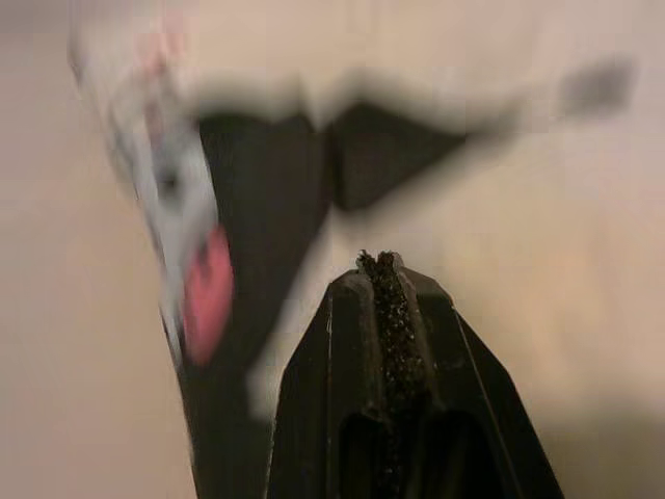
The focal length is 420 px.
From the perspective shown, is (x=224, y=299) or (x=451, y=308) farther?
(x=224, y=299)

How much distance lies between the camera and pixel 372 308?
0.252 feet

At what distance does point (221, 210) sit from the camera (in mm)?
142

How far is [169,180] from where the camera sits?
17.6cm

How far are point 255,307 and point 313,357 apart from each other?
0.188 ft

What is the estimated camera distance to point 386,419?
0.060 meters

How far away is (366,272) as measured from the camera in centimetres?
9.0

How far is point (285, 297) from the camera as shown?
0.120 metres

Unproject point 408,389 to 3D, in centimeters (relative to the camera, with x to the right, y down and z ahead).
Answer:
(1.2, 2.2, 6.3)

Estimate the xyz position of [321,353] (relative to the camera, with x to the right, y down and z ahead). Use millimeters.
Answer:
(-2, 18, 71)

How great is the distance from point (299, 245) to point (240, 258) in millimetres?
20

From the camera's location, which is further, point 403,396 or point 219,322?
point 219,322

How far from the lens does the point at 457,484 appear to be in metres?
0.061

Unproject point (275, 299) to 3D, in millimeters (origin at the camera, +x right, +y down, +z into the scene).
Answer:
(-16, 15, 121)

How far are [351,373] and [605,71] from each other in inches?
4.32

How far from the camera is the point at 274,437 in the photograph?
6.1 centimetres

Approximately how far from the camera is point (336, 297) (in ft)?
0.265

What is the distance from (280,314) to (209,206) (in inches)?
2.07

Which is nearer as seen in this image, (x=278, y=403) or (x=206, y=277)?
(x=278, y=403)
